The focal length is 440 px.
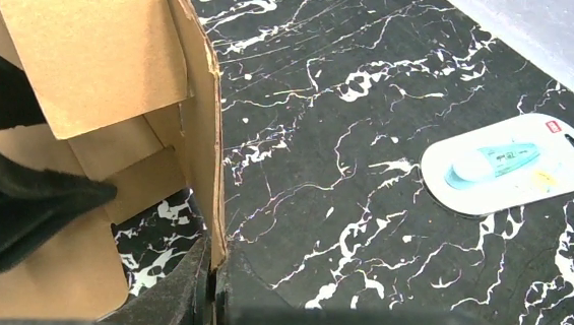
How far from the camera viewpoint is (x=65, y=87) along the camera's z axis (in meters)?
0.143

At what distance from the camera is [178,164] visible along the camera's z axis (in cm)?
32.1

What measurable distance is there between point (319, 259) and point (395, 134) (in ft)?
0.453

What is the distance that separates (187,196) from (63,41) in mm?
184

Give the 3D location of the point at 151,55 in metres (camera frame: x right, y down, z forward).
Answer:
(-0.050, -0.039, 0.159)

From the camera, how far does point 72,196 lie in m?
0.216

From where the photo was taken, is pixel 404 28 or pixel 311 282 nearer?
pixel 311 282

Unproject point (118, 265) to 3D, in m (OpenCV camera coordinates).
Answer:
(-0.111, 0.068, 0.275)

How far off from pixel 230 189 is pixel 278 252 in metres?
0.060

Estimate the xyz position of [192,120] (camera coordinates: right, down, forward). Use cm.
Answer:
(-4.0, -1.7, 18.2)

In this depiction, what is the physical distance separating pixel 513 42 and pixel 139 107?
1.459 ft

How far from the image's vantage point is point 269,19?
1.440ft

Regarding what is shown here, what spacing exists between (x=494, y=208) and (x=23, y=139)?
36.5cm

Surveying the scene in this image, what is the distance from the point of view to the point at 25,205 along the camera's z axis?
198 mm

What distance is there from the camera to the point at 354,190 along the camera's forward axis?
1.136ft

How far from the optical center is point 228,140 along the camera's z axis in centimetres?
35.0

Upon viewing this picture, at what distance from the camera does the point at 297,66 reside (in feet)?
1.347

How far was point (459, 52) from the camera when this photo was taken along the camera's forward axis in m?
0.463

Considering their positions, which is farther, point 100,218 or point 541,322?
point 541,322

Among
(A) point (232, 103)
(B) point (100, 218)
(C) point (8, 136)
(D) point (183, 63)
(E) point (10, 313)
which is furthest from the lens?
(A) point (232, 103)

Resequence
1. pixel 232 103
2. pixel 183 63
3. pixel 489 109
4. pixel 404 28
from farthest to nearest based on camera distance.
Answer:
pixel 404 28, pixel 489 109, pixel 232 103, pixel 183 63

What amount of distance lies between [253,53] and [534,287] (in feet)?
0.962

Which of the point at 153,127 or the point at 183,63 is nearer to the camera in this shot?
the point at 183,63
